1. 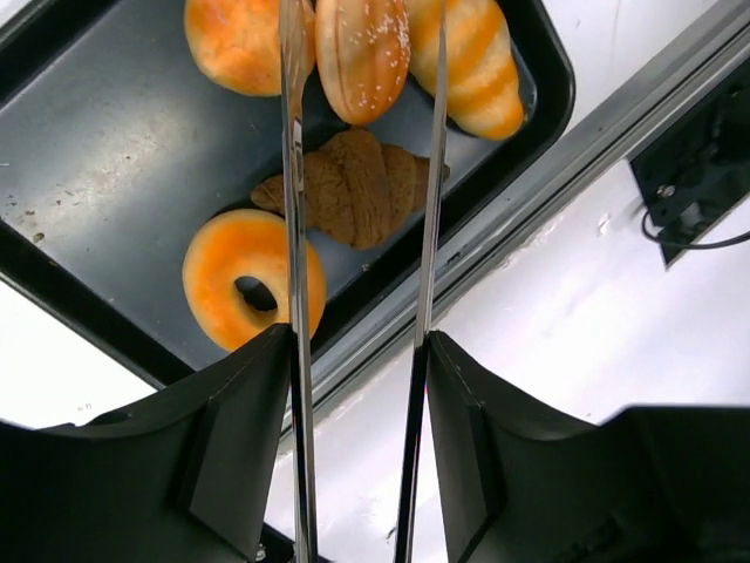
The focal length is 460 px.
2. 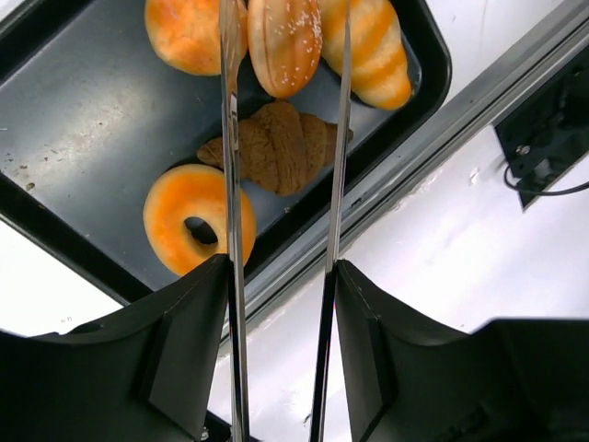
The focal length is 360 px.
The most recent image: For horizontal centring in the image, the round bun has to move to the right.
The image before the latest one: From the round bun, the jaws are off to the right as seen in the photo.
